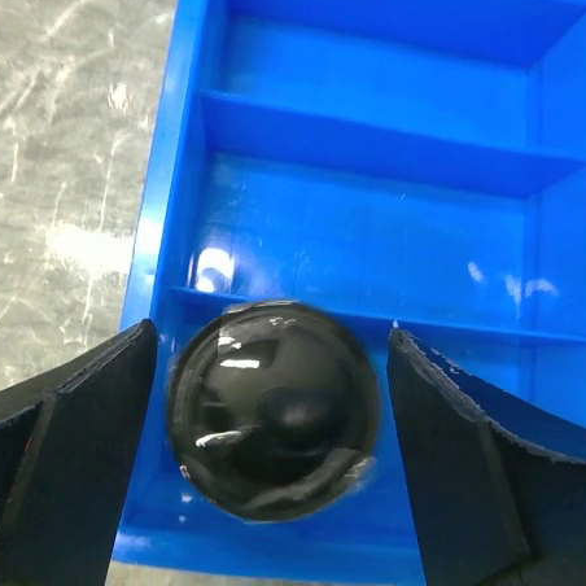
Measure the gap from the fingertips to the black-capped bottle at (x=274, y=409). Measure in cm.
roughly 2.1 cm
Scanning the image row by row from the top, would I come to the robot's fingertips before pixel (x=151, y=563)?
yes
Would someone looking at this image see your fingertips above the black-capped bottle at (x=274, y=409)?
yes
